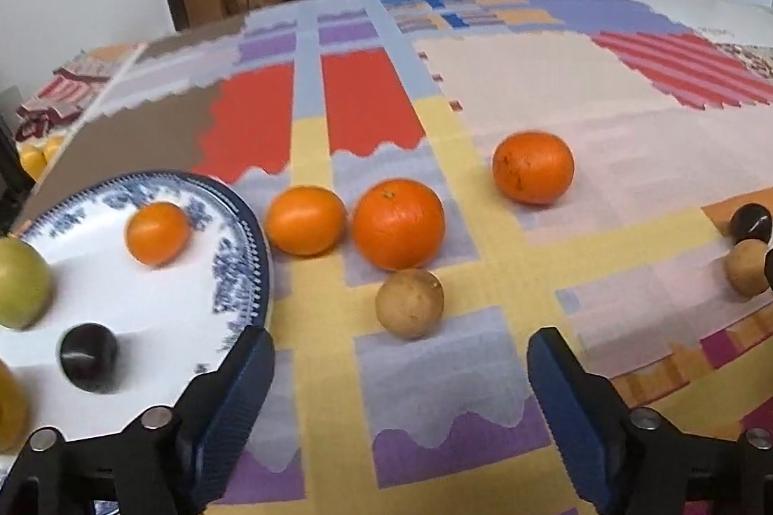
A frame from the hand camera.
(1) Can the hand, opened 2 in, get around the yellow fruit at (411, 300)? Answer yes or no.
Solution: yes
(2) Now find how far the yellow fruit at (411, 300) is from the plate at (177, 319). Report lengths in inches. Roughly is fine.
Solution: 4 in
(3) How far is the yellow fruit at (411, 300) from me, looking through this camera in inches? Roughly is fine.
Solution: 6 in
